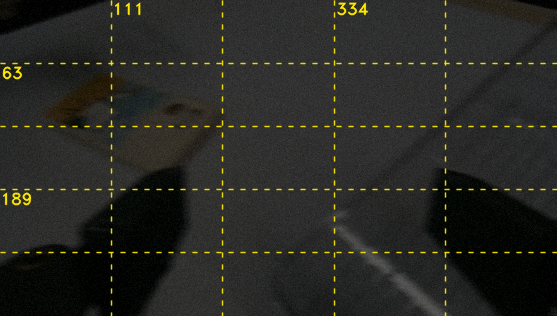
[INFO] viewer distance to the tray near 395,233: 16.8 cm.
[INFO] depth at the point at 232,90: 27.0 cm.
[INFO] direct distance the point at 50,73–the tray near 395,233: 40.5 cm.
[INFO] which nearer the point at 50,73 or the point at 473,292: The point at 473,292.
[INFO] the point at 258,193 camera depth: 19.7 cm.
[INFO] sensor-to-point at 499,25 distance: 28.0 cm.
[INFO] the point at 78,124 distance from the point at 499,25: 41.6 cm.
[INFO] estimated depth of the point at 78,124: 26.2 cm.
